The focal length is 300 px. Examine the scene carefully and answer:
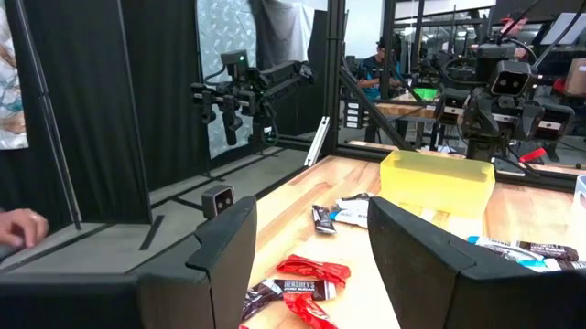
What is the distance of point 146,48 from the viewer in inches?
88.55

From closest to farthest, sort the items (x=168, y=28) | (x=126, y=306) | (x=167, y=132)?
1. (x=126, y=306)
2. (x=168, y=28)
3. (x=167, y=132)

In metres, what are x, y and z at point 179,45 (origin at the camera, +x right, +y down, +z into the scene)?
(-0.958, -1.012, 2.523)

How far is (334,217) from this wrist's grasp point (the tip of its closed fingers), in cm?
38.6

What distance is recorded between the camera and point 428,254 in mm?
70

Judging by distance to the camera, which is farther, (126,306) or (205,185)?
(205,185)

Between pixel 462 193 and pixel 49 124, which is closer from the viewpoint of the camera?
pixel 462 193

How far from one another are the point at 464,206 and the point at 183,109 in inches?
103.70

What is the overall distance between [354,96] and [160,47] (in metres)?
2.14

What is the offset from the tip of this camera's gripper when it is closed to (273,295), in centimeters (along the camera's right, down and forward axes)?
(-3.0, 12.5, 21.2)

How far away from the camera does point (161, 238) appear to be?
6.545 feet

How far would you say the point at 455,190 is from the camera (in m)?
0.49

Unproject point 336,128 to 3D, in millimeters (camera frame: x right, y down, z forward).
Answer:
(124, -96, 813)

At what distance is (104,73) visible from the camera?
5.899 feet

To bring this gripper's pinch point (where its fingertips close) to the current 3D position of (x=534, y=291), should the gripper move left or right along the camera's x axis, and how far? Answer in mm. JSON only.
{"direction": "right", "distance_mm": 27}

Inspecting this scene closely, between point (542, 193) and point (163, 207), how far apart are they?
2.43 metres

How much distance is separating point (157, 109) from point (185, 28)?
748 mm

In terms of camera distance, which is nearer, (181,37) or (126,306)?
(126,306)

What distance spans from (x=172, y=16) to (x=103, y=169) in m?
1.34

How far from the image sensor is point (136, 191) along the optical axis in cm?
207.2

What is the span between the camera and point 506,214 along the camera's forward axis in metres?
0.51

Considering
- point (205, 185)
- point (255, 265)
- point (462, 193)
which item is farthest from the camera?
point (205, 185)

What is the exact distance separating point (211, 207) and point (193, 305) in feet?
1.40

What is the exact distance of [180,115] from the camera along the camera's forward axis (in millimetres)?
2707

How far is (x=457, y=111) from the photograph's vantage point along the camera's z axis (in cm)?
51.4

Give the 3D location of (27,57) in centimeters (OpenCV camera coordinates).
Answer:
(-147.4, -59.6, 164.4)

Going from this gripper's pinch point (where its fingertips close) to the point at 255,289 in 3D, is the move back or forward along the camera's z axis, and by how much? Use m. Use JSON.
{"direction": "forward", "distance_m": 0.220}
